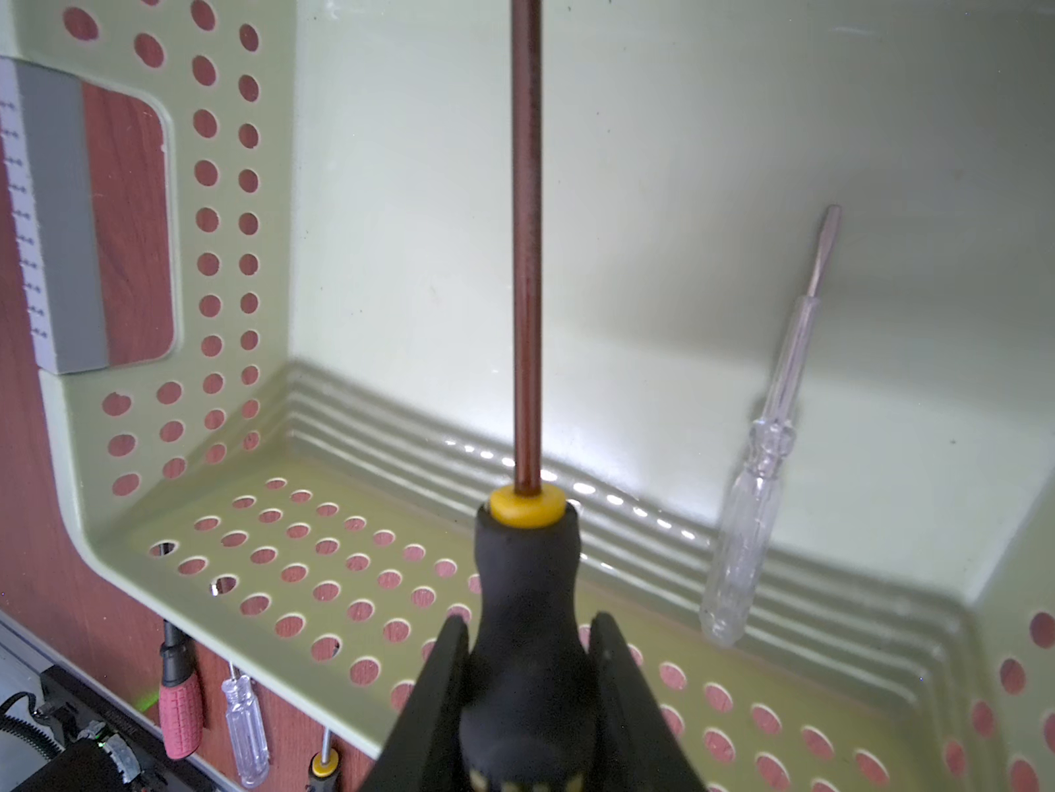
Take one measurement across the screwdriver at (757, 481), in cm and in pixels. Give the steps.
Physical size ~ 13.5 cm
Edge pixels: (717, 644), (821, 225)
Size in pixels = sqrt((821 - 717)**2 + (644 - 225)**2) = 432 px
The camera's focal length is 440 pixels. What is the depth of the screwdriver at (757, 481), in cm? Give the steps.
Distance = focal length * physical size / size in pixels = 440 * 13.5 / 432 = 13.8 cm
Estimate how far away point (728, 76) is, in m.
0.123
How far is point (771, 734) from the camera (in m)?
0.138
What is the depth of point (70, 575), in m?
0.334
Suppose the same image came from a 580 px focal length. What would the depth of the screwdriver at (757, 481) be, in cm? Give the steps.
Distance = focal length * physical size / size in pixels = 580 * 13.5 / 432 = 18.1 cm
